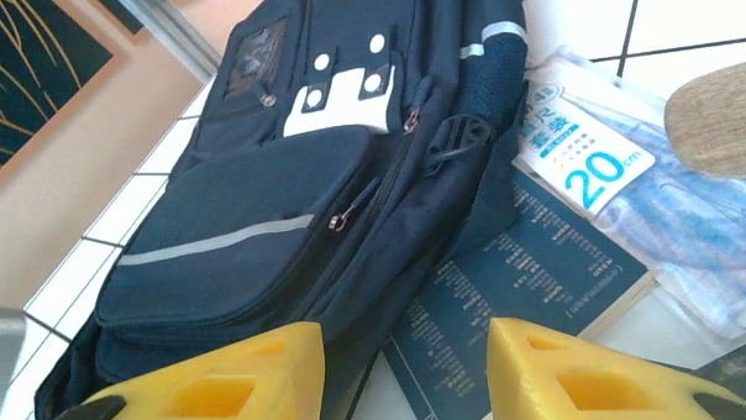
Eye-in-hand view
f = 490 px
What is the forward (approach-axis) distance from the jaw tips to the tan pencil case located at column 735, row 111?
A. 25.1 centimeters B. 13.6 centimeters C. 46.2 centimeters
B.
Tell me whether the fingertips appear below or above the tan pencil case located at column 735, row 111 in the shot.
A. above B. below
B.
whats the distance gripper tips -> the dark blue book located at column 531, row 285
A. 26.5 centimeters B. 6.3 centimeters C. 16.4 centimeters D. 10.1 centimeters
C.
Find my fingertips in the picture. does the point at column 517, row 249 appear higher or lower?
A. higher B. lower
A.
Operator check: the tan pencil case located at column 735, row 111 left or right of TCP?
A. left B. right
B.
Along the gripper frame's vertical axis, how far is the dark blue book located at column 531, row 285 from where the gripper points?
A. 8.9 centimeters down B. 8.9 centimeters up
A.
